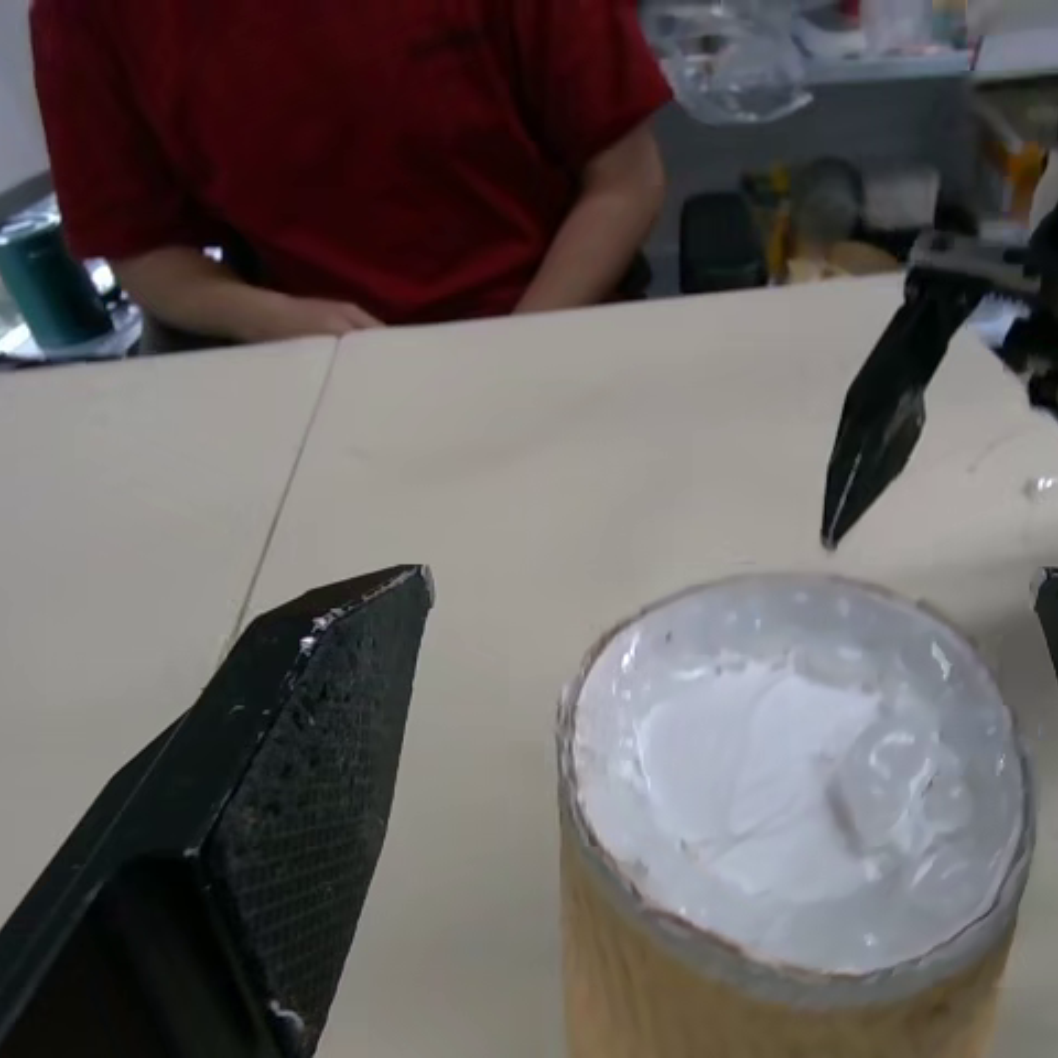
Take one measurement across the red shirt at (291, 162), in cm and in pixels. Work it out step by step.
Actual span ≈ 50.5 cm
Endpoints: (54, 162), (587, 162)
Span in pixels = 587 - 54 = 533 px
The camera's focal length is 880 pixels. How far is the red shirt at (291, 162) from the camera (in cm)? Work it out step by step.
Distance = focal length × actual span / span in pixels = 880 × 50.5 / 533 = 83.4 cm
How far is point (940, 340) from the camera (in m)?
0.217
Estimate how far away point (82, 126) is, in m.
0.797
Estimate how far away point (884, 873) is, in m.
0.114
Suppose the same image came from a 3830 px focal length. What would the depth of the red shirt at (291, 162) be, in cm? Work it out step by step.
Distance = focal length × actual span / span in pixels = 3830 × 50.5 / 533 = 362.9 cm
